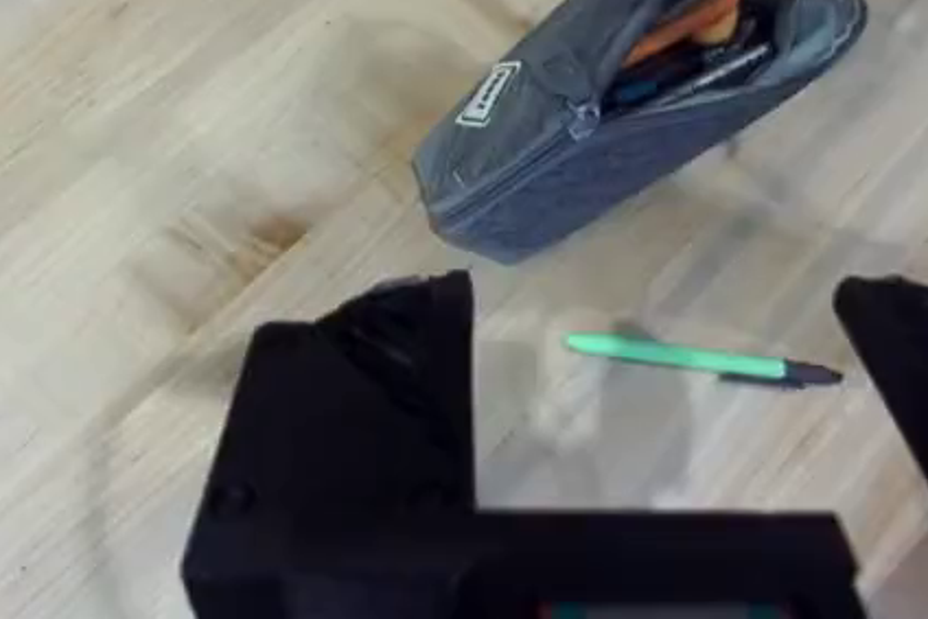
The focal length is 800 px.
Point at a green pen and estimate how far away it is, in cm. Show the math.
Position in the image: (701, 357)
Opposite edges: (565, 340), (840, 381)
Size in the image = sqrt((840 - 565)**2 + (381 - 340)**2) = 278 px
Physical size ~ 14.6 cm
Distance from the camera = focal length * physical size / size in the image = 800 * 14.6 / 278 = 42.0 cm
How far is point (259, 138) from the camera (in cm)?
39.4
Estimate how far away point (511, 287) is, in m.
0.399
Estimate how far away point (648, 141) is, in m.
0.344
